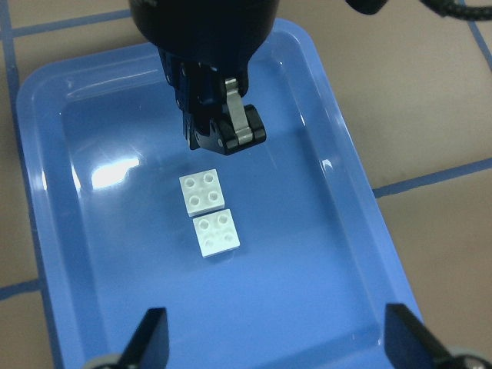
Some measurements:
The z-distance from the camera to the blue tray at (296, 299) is 30 centimetres.
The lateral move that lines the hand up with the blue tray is 3 centimetres to the right.
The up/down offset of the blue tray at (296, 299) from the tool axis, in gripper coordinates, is 6 centimetres down.
